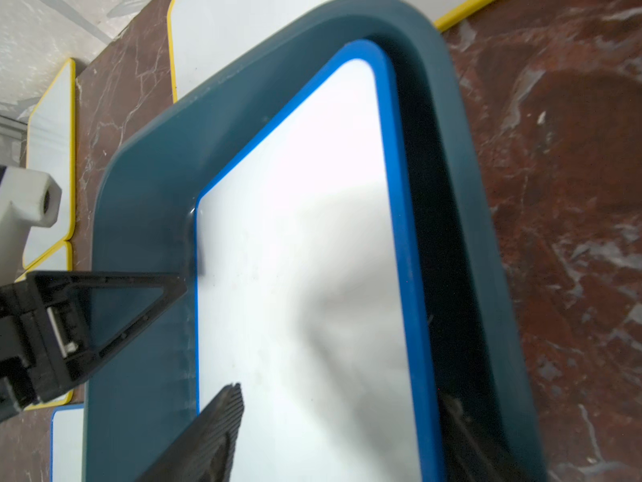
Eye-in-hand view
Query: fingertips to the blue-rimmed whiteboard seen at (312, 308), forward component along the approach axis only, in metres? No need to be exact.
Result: 0.04 metres
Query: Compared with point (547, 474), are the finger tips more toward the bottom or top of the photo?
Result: Top
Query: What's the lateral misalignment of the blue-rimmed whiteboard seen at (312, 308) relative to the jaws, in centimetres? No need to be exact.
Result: Left by 1 centimetre
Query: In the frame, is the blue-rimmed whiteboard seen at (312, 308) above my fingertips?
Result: Yes
